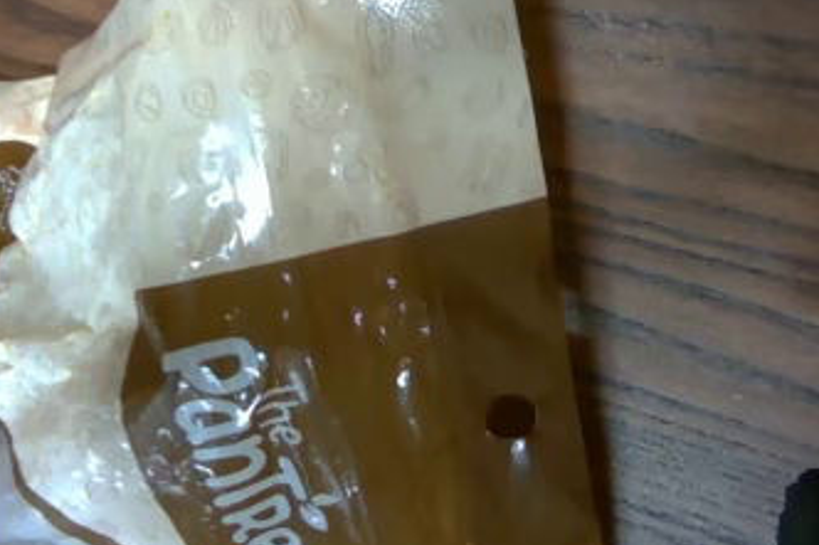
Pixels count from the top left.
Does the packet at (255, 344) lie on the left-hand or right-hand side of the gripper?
left
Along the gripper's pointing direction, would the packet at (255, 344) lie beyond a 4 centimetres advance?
no
